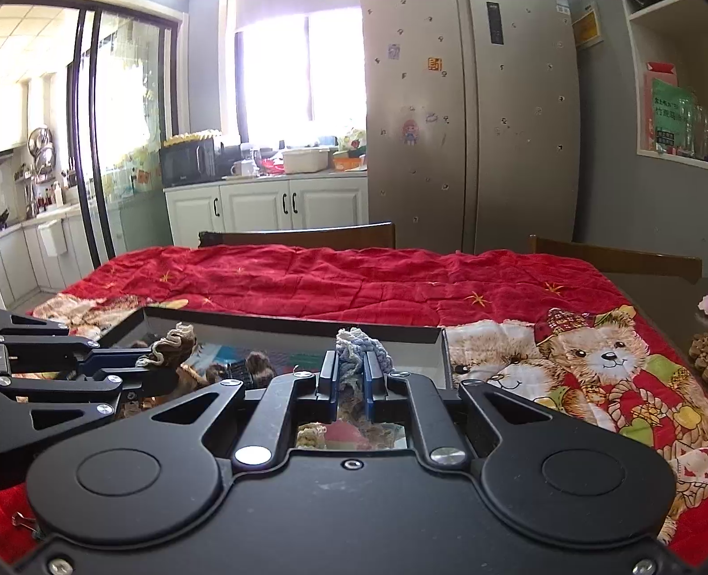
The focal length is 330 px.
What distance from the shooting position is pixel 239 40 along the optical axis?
177.5 centimetres

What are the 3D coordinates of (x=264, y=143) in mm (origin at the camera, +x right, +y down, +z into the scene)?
(-587, -944, 1983)

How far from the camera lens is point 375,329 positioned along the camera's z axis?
276mm

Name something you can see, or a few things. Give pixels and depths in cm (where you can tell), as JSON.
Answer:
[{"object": "blue-grey crocheted scrunchie", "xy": [363, 350]}, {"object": "small binder clip", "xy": [24, 522]}, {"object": "box", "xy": [310, 326], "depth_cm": 28.7}]

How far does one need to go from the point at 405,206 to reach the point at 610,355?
1.108 m

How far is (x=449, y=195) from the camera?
1.235 metres

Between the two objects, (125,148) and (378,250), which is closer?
(378,250)

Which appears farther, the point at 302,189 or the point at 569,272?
the point at 302,189

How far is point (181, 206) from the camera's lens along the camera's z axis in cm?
184.0

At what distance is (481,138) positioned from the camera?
44.06 inches

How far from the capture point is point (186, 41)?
66.47 inches

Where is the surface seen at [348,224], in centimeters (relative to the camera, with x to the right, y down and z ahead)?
(-2.6, -32.6, 171.3)

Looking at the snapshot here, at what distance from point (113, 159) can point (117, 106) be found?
37.2cm

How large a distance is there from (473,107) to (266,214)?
1.202 m

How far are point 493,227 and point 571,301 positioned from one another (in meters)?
0.969

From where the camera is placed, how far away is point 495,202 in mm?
1207

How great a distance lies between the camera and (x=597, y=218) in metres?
1.058

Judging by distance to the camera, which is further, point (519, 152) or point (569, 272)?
point (519, 152)
